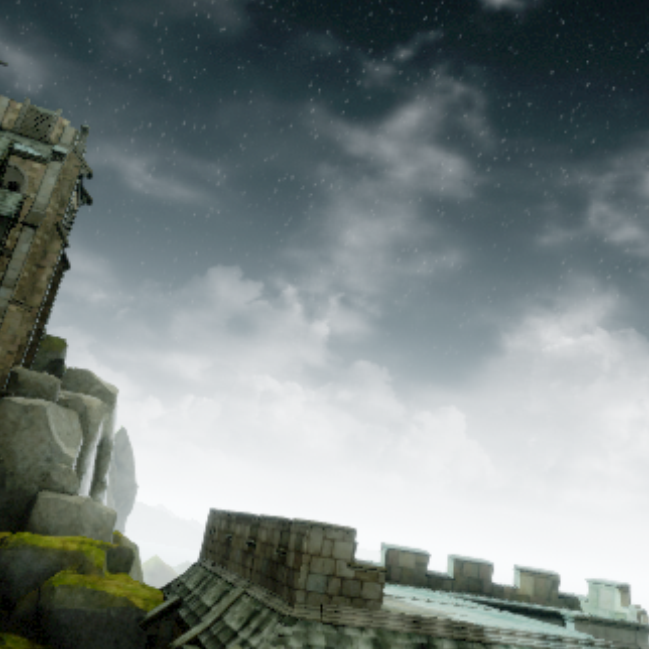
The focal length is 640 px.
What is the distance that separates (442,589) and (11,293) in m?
26.9

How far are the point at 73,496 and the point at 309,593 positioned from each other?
69.4ft

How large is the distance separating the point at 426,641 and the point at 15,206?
94.5 ft

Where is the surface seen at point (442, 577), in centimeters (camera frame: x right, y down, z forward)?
(574, 1192, 3192)

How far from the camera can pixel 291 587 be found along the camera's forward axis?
53.9 ft

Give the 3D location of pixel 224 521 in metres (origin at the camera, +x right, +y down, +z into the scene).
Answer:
(-3.81, 7.47, 26.05)

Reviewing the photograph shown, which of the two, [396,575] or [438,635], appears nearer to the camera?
[438,635]

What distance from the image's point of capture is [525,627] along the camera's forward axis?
18.5m

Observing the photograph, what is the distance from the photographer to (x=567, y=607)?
1328 inches

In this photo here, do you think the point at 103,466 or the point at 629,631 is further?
the point at 103,466

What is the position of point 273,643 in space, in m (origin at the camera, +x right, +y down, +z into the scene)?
(-1.08, 6.88, 14.85)

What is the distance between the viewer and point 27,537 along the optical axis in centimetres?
2765

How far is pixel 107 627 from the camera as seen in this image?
25.0 m

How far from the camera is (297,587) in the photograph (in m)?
16.0

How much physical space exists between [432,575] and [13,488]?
20590mm

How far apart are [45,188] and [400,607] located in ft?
101

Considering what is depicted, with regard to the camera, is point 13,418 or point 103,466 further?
point 103,466

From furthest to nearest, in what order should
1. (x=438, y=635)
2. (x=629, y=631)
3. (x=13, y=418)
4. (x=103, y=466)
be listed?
(x=103, y=466) > (x=13, y=418) > (x=629, y=631) > (x=438, y=635)

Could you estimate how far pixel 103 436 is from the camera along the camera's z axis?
4201cm

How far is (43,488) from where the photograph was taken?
108 feet

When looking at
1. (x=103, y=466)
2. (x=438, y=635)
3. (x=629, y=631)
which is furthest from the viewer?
(x=103, y=466)

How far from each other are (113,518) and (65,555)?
7.12 metres

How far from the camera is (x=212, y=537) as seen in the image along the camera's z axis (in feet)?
90.4
